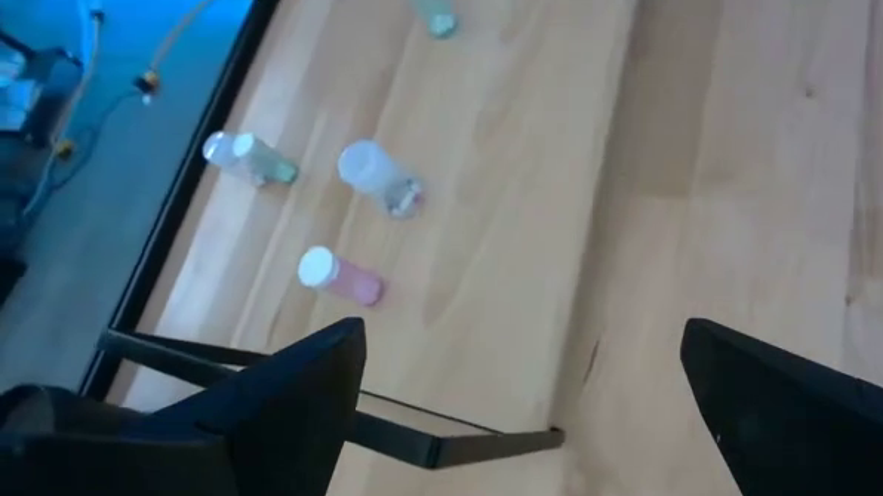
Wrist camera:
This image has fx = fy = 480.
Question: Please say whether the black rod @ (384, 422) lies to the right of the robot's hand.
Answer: Nope.

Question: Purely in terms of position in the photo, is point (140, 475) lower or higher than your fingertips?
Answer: Lower.

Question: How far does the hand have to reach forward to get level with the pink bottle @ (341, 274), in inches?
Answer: Approximately 7.6 in.

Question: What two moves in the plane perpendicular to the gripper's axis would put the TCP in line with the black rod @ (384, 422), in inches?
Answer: 1.7 in left, 2.1 in down.

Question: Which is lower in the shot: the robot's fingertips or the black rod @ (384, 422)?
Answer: The black rod @ (384, 422).

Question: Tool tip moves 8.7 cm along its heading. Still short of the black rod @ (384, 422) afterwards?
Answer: Nope.

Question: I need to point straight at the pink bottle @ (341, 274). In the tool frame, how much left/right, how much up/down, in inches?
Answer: 3.9 in left, 2.2 in down.

